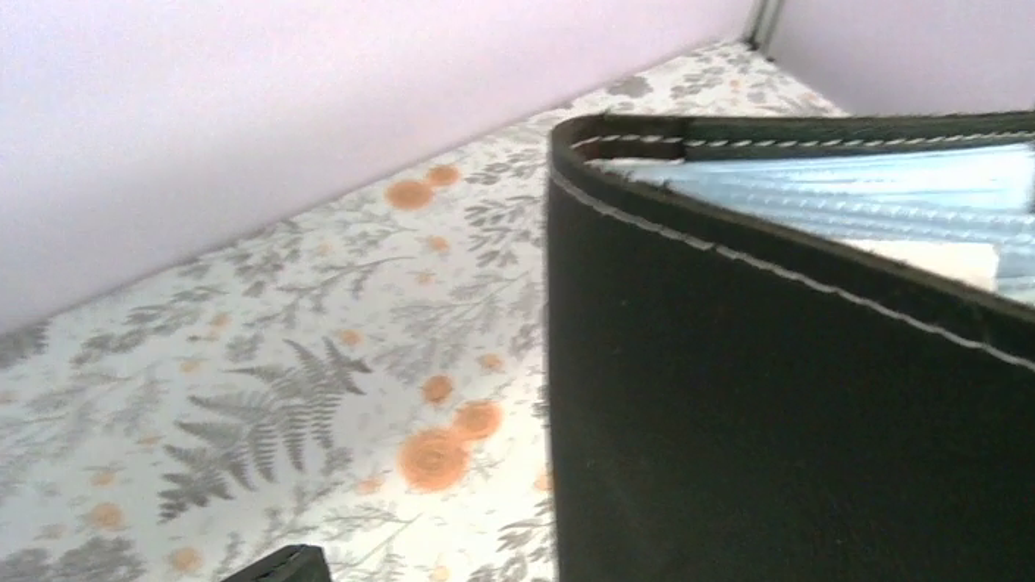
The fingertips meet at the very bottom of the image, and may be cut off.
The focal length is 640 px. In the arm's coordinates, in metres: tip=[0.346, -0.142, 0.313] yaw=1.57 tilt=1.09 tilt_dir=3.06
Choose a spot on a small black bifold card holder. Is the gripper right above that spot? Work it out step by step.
Small black bifold card holder: at (891, 471)
Spot straight below the gripper: (619, 581)
Error right in the image ~ 0.019 m
Error up in the image ~ -0.003 m
Image right, in the arm's axes = (cos(yaw), sin(yaw)) = (cos(1.57), sin(1.57)) = (0.001, 1.000)
Image up, in the arm's axes = (-sin(yaw), cos(yaw)) = (-1.000, 0.001)
Move = error right * image right + error up * image up = 0.019 * (0.001, 1.000) + (-0.003) * (-1.000, 0.001) = (0.003, 0.019) m
New position = tip + move = (0.346, -0.142) + (0.003, 0.019) = (0.349, -0.123) m
Distance to move = sqrt(0.003**2 + 0.019**2) = 0.019 m
Lined up (within 0.02 m)? 0.019 < 0.02, so yes
